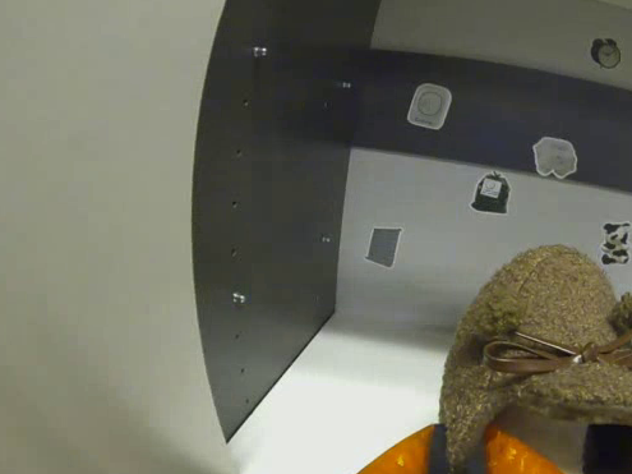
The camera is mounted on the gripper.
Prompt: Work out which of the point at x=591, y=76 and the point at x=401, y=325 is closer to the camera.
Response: The point at x=591, y=76

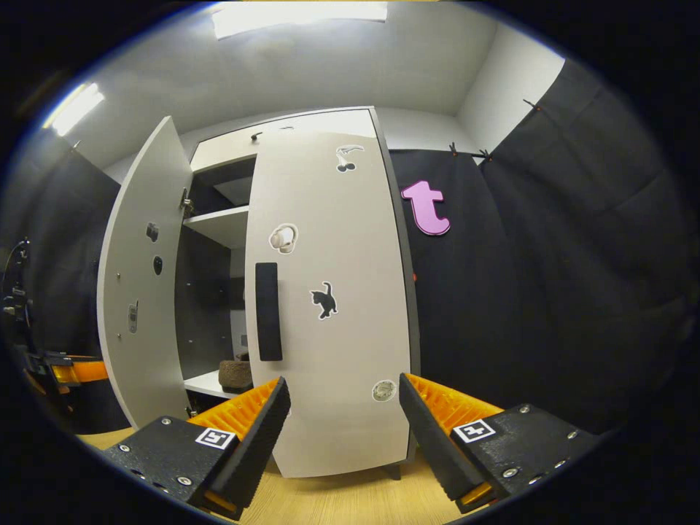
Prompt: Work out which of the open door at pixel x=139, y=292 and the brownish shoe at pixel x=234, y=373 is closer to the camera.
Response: The open door

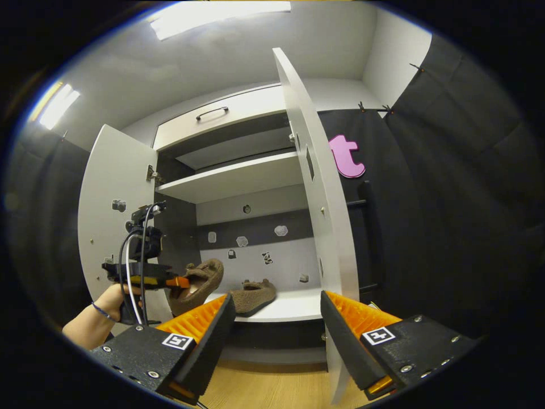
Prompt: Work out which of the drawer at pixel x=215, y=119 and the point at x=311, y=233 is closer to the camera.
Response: The drawer at pixel x=215, y=119

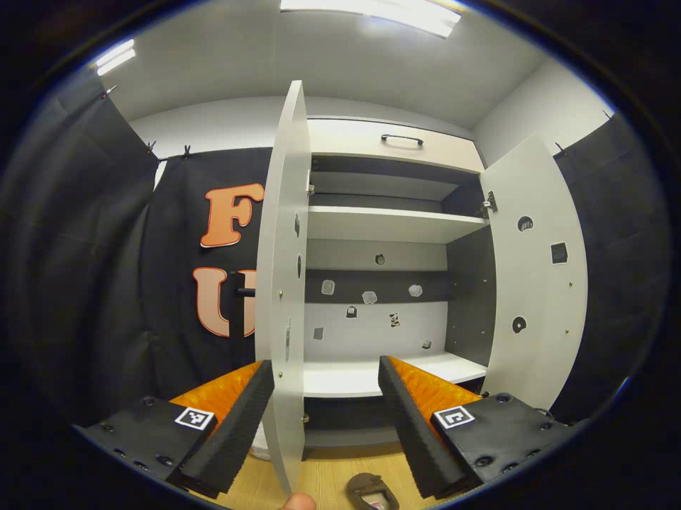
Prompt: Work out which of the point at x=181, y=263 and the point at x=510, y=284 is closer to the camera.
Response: The point at x=510, y=284

